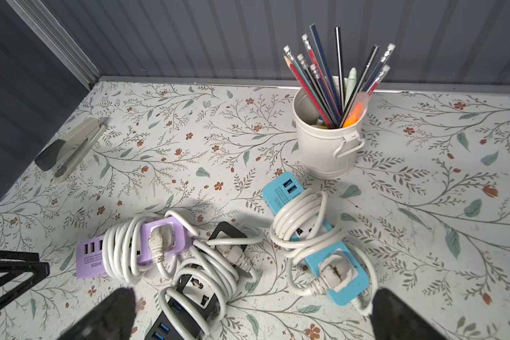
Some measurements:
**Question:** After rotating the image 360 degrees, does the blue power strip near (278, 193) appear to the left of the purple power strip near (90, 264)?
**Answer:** no

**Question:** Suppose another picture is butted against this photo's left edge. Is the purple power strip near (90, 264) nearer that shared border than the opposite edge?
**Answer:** yes

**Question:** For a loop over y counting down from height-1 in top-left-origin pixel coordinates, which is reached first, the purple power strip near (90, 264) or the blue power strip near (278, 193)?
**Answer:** the purple power strip

